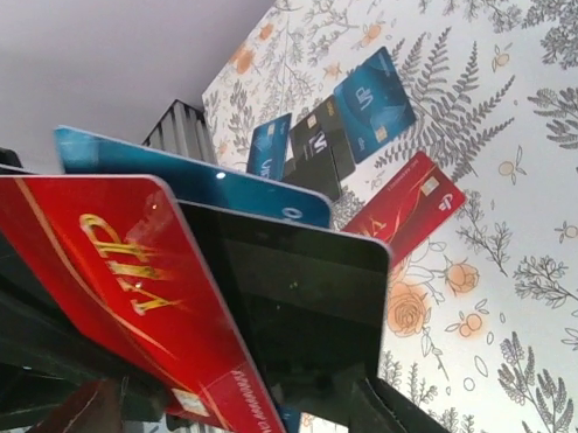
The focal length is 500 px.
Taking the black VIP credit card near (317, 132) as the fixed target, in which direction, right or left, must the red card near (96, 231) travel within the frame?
right
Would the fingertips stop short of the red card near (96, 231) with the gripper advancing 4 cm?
Nope
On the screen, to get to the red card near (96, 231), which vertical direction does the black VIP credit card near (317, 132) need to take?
down
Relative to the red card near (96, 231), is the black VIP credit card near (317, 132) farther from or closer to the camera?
farther
